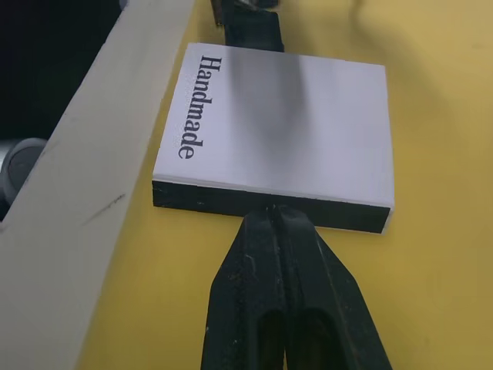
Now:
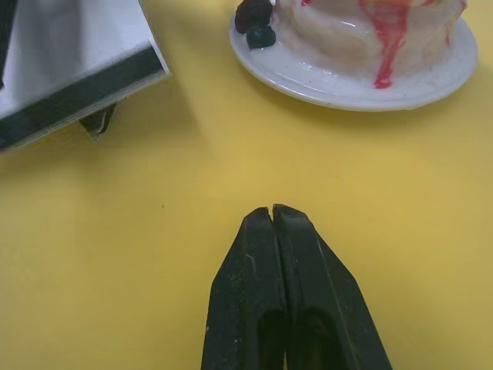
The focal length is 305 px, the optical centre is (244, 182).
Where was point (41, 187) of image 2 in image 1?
hidden
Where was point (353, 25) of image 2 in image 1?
out of view
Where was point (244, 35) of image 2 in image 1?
out of view
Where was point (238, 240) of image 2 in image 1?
on the gripper
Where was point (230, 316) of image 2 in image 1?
on the gripper
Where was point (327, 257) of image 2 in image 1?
on the gripper
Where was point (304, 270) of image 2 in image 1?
on the gripper
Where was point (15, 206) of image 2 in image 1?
hidden
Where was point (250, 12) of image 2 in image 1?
out of view
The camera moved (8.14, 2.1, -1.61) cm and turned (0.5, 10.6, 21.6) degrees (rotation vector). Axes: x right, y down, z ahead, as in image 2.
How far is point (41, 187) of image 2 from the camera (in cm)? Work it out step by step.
Same point in image 1: hidden, so can't triangulate
Estimated depth ≈ 11.7 cm
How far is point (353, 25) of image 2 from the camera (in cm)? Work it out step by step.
Same point in image 1: out of view, so can't triangulate
Estimated depth ≈ 11.7 cm
